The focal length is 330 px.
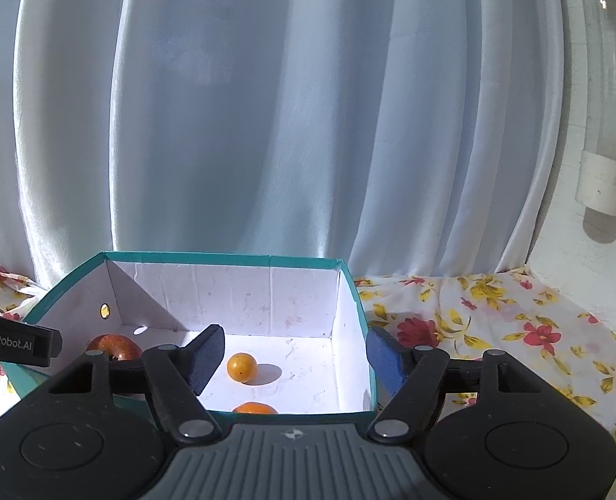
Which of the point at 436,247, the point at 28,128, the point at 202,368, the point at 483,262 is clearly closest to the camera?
the point at 202,368

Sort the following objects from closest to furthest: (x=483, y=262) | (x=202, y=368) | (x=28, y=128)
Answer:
(x=202, y=368)
(x=28, y=128)
(x=483, y=262)

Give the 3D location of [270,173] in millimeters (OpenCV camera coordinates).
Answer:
(-49, -100, 423)

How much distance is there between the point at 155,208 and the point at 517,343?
51.6cm

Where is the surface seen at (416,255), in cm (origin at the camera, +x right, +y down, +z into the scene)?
(17.6, 0.8, 51.9)

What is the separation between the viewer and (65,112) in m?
0.314

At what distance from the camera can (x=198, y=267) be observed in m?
0.351

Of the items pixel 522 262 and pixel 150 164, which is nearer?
pixel 150 164

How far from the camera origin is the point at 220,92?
14.23 inches

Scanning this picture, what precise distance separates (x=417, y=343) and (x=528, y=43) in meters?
0.518

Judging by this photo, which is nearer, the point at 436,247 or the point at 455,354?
the point at 455,354

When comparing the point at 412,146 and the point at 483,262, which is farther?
the point at 483,262

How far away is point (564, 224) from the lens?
1.555 feet

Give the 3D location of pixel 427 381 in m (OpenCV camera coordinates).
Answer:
(0.030, 0.032, 0.074)

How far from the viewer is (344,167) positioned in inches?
16.94

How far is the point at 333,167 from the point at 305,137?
5.3 cm

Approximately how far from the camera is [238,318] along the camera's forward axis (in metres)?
0.378

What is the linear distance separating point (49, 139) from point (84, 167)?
6.7 centimetres

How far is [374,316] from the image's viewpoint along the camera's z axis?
1.415 ft

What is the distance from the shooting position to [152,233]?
410 mm

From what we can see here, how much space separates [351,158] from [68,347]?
41.1cm

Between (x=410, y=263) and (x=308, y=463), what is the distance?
0.508 m

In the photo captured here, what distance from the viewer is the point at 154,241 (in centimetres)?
41.7
